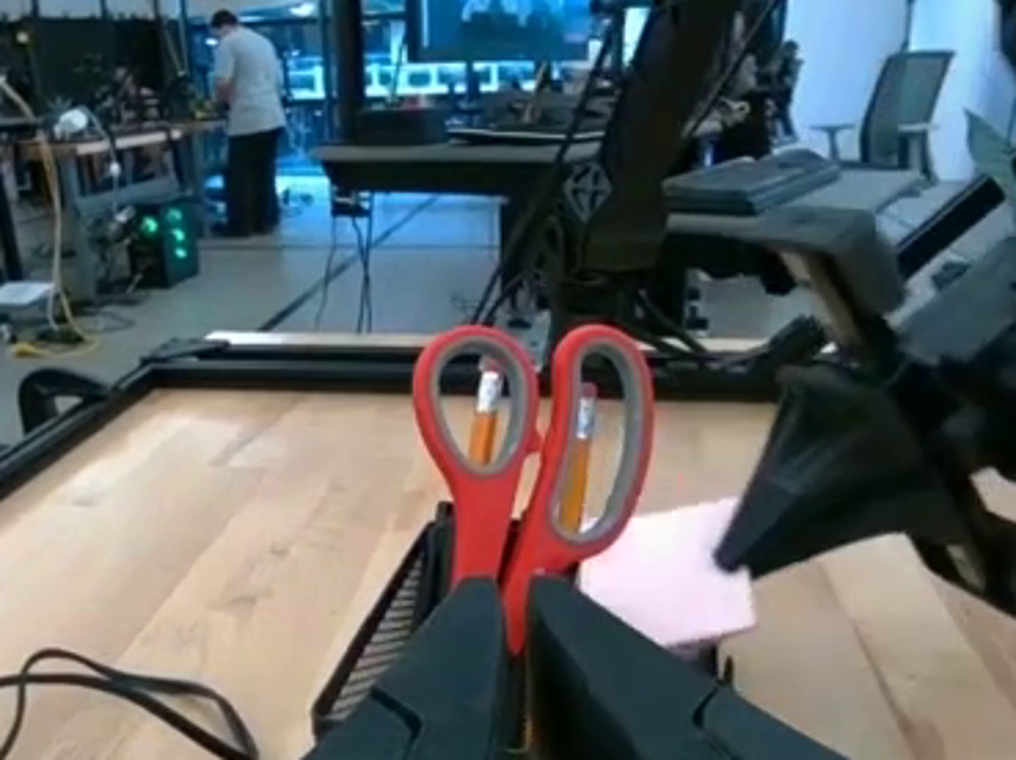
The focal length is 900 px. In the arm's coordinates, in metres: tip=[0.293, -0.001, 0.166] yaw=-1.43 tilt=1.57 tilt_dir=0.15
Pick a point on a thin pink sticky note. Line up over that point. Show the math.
Thin pink sticky note: at (667, 576)
Where the gripper would land: below the picture
Gap right in the picture ≈ 0.080 m
Gap up in the picture ≈ 0.200 m
Picture right, in the arm's axes = (cos(yaw), sin(yaw)) = (cos(-1.43), sin(-1.43)) = (0.140, -0.990)
Picture up, in the arm's axes = (-sin(yaw), cos(yaw)) = (0.990, 0.140)
Move = gap right · picture right + gap up · picture up = 0.080 · (0.140, -0.990) + 0.200 · (0.990, 0.140) = (0.209, -0.051) m
New position = tip + move = (0.293, -0.001) + (0.209, -0.051) = (0.502, -0.052) m
Length of the move = √(0.209² + (-0.051)²) = 0.215 m
Lined up before the move (within 0.02 m)? 0.215 ≥ 0.02, so no
